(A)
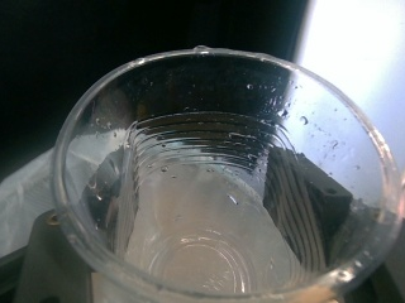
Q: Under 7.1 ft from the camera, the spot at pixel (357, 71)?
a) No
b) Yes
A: b
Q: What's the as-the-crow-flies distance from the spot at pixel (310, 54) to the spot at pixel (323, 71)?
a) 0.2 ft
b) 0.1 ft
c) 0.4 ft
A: c
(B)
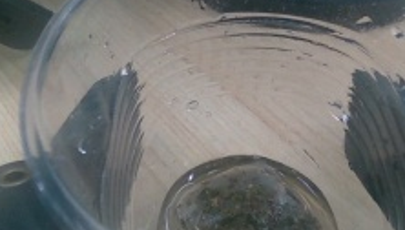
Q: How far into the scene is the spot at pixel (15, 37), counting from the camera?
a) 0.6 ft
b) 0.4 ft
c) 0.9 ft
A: a
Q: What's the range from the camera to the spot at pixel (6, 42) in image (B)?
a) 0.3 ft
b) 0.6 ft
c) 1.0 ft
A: b
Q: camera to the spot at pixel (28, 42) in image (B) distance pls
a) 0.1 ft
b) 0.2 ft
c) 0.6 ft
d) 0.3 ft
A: c
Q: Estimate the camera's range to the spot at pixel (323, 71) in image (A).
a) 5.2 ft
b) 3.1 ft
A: a
